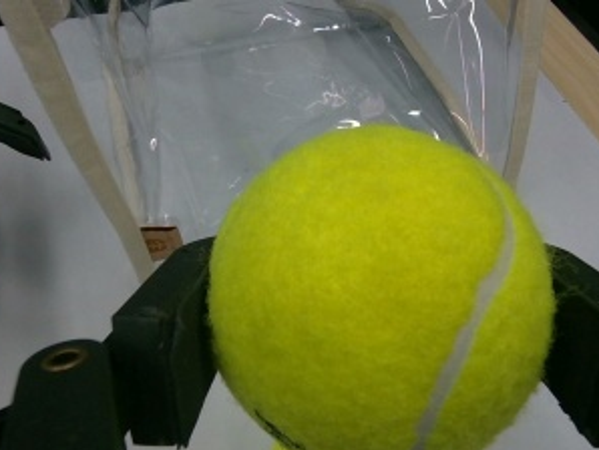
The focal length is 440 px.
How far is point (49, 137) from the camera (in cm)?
30.4
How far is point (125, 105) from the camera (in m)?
0.32
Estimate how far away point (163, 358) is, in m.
0.06
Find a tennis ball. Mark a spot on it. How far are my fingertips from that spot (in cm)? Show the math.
Where the fingertips would meet: pixel (365, 274), depth ~ 11.2 cm
Tennis ball: pixel (380, 294), depth ~ 4.9 cm
Forward = object depth - fingertip depth = 4.9 - 11.2 = -6.3 cm
Right of the fingertips ~ -0.3 cm
Down from the fingertips ~ -0.2 cm
Distance = sqrt(forward**2 + right**2 + down**2) = sqrt((-6.3)**2 + (-0.3)**2 + (-0.2)**2) = 6.3 cm
